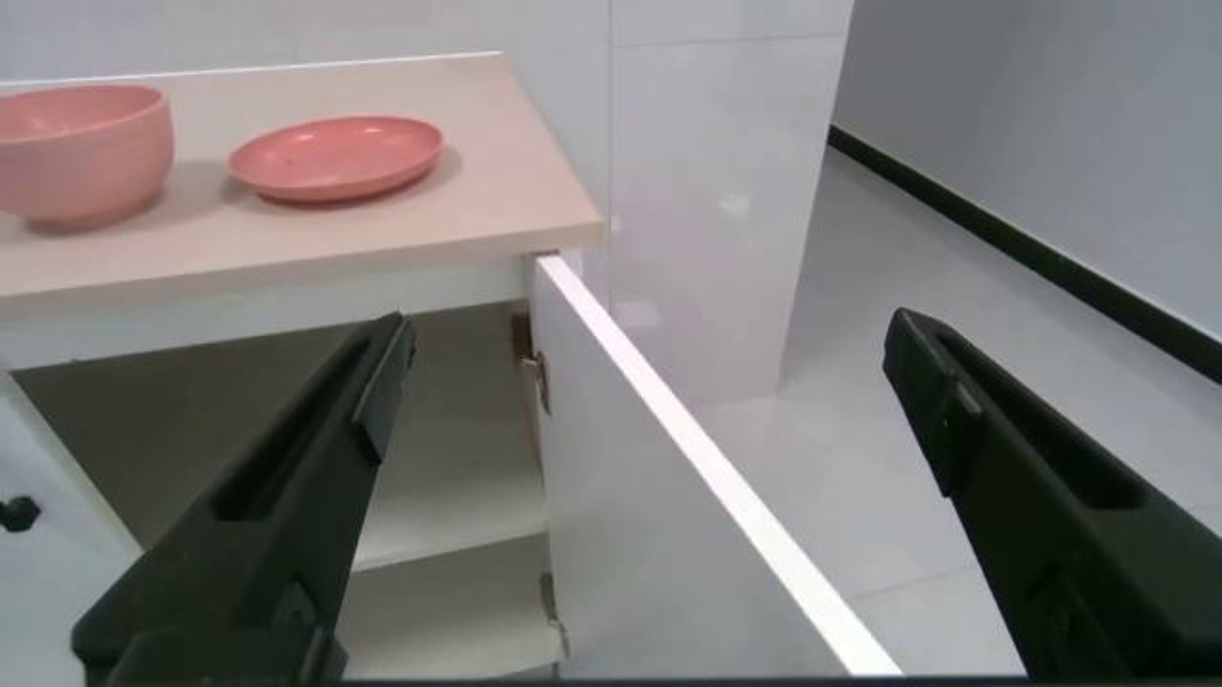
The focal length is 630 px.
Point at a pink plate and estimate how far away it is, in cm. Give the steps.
Pixel: (325, 161)
Endpoints: (234, 171), (441, 147)
Apparent size = sqrt((441 - 234)**2 + (171 - 147)**2) = 208 px
Real size ~ 16.0 cm
Depth = focal length * real size / apparent size = 630 * 16.0 / 208 = 48.5 cm
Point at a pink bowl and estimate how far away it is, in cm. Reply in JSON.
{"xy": [86, 134], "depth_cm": 40.5}
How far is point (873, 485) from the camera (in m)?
1.158
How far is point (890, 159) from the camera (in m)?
2.036
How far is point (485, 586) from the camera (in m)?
0.871
